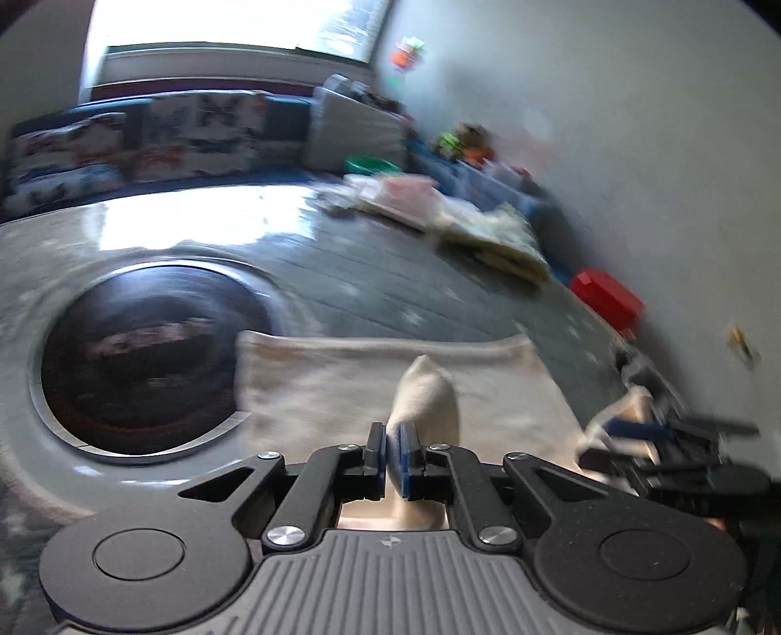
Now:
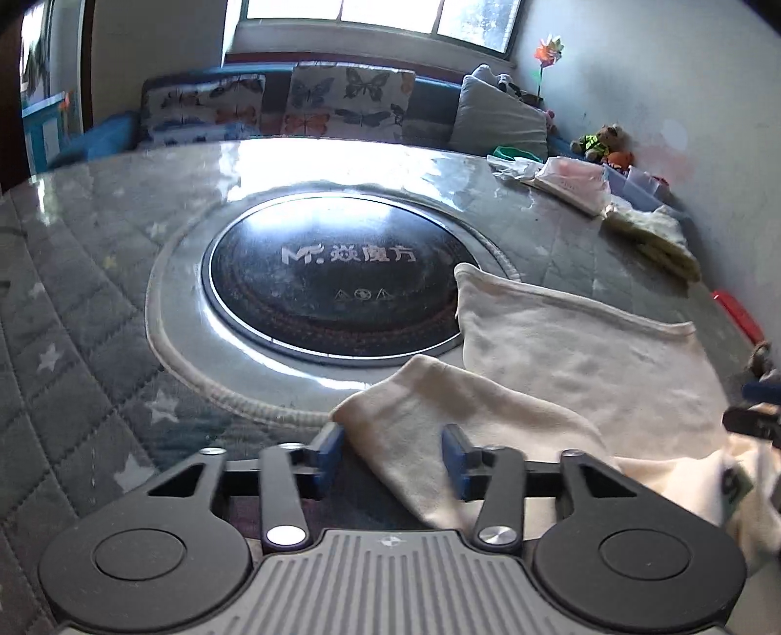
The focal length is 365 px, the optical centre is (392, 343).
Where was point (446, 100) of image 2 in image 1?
[302, 117]
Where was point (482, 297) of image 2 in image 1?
[266, 366]
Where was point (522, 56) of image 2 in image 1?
[382, 63]
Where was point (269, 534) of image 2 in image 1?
on the gripper
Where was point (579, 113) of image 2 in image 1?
[439, 114]
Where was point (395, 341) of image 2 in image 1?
[183, 431]
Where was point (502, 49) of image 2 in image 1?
[363, 58]
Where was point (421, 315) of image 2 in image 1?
[209, 397]
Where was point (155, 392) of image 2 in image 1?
[6, 510]
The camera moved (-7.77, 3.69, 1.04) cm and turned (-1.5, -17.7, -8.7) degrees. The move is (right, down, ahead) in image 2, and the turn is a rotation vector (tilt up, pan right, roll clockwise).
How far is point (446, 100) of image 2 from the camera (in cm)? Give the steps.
In image 1: (302, 117)
Lens distortion: too large to triangulate
Estimated depth ≈ 164.1 cm
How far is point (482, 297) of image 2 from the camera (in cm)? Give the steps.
In image 1: (266, 366)
Lens distortion: small
Corrected for the turn = (266, 366) rotated by (1.5, 17.7, 8.7) degrees = (382, 345)
Parallax in x = 382 − 482 = -100 px
Pixels from centre = 382 − 392 = -10 px
Depth = (focal length × move right − pixels from centre × move ahead) ÷ parallax = (365 × (-7.77) − (-10) × 1.04) ÷ (-100) = (-2836.05 − (-10.4)) ÷ (-100) = -2825.65 ÷ (-100) = 28.3 cm
